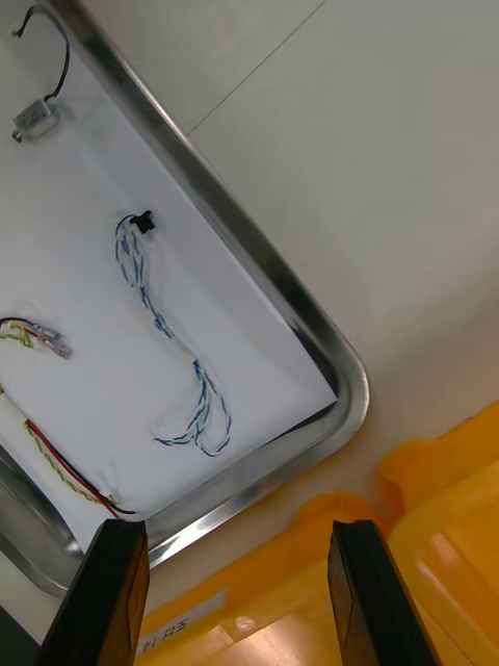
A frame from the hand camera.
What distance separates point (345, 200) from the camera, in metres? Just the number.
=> 0.222
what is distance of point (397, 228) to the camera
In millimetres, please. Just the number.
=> 222
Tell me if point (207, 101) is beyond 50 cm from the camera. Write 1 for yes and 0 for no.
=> 0
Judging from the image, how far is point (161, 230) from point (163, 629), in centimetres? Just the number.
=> 25.9
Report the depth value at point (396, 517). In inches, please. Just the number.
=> 9.9
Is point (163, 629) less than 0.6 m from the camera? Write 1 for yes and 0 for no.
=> 1
